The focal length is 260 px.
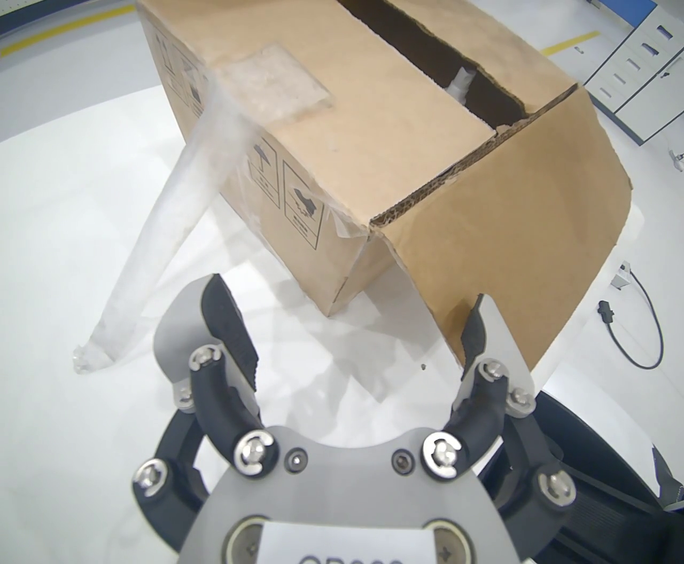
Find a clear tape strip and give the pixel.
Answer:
(160, 229)

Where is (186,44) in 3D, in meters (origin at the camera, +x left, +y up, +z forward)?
(0.091, 0.134, 0.133)

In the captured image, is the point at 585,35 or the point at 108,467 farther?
the point at 585,35

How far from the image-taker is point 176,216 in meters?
0.148

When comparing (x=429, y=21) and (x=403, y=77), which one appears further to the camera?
(x=429, y=21)

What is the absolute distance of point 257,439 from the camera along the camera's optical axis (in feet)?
0.198

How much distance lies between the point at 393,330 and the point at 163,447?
219 millimetres

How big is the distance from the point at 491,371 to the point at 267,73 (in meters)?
0.174

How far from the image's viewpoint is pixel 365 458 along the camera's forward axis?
58mm

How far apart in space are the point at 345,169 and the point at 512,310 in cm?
12.8

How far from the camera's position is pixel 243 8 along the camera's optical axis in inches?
5.97

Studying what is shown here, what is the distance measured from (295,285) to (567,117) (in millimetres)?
280

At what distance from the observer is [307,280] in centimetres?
22.4

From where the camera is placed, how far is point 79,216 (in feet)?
0.798

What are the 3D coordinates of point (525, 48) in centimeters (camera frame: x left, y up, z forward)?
(-17.3, 22.9, 22.7)

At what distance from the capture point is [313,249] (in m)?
0.169

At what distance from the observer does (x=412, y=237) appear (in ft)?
0.397

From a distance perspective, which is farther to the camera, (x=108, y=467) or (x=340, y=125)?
(x=108, y=467)
